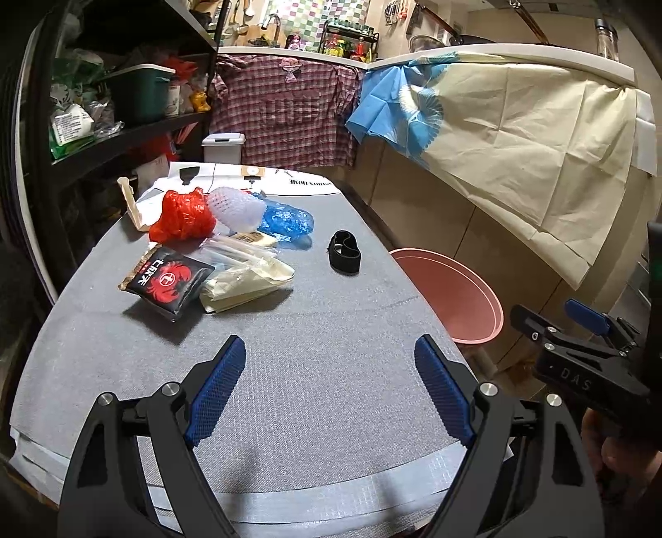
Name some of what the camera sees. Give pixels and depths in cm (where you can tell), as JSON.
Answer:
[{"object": "white foam net", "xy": [236, 207]}, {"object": "black snack packet", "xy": [168, 284], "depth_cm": 20.7}, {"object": "red plastic bag", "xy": [182, 217], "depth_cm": 28.4}, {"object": "blue plastic bag", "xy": [288, 222], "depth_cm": 36.5}, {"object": "black band", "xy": [344, 252]}, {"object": "small white lidded bin", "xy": [222, 147], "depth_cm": 96.0}]

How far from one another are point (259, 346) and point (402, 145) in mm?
824

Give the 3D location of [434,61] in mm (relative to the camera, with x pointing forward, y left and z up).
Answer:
(556, -327, 660)

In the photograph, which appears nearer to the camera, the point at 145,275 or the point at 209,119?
the point at 145,275

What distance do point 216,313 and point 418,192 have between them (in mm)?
769

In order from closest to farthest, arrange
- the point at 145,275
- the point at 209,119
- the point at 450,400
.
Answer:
1. the point at 450,400
2. the point at 145,275
3. the point at 209,119

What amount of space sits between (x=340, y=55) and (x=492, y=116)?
1.471 m

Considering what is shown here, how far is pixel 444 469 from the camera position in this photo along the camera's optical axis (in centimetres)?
14.0

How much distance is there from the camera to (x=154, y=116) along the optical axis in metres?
0.488

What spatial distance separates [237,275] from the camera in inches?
9.14

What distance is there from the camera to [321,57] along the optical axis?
98.2 cm

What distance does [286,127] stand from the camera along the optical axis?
3.864ft

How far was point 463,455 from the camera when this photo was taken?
15.0cm

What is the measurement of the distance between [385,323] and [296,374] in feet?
0.380

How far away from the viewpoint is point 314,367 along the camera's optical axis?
0.689 feet

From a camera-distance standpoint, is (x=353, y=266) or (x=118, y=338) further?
(x=353, y=266)

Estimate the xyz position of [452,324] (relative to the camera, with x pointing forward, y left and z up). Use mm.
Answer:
(515, -270, -122)

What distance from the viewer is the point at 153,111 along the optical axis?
0.467 m
